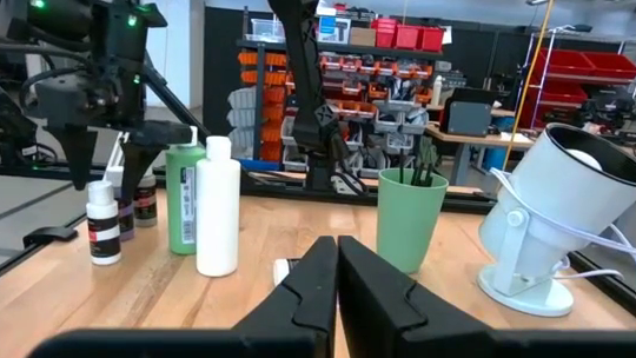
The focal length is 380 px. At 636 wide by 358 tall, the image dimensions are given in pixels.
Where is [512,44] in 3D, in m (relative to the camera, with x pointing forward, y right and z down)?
(4.373, 2.159, -1.497)

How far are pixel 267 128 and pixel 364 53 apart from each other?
0.840 m

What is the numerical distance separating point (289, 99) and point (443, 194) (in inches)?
83.65

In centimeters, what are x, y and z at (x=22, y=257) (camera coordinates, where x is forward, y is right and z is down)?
(44.8, -36.5, 9.7)

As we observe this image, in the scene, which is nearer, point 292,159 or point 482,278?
point 482,278

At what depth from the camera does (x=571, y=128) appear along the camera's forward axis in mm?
433

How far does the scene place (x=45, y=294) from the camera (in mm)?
379

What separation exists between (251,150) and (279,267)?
233.3 centimetres

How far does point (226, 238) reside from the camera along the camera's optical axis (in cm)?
43.8

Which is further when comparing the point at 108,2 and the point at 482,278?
the point at 482,278

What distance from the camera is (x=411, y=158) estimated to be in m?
2.245

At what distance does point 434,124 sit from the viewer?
233.1cm

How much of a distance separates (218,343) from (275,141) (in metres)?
2.620

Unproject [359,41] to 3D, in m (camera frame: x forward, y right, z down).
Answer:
(2.147, 0.229, -0.760)

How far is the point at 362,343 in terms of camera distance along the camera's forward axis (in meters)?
0.078

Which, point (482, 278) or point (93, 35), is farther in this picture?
point (482, 278)

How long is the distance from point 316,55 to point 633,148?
2454mm

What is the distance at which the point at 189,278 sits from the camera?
439 millimetres

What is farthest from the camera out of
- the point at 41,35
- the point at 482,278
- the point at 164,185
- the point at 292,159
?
the point at 292,159

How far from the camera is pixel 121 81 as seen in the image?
38.9cm

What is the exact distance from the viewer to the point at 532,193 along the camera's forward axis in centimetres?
41.0

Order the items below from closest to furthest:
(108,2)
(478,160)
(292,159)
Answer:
(108,2) → (292,159) → (478,160)

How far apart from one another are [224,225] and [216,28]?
383.5 centimetres
